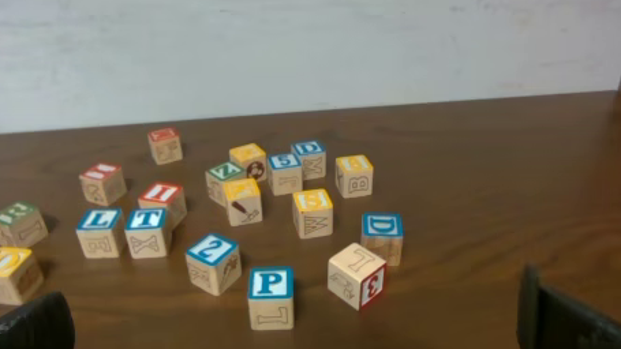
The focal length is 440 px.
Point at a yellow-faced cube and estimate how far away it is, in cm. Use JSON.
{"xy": [313, 202], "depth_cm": 38.1}
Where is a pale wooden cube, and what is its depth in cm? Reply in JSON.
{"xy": [10, 277], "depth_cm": 31.3}
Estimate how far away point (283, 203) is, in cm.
43.3
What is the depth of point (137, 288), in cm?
34.1
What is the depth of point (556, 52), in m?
0.626
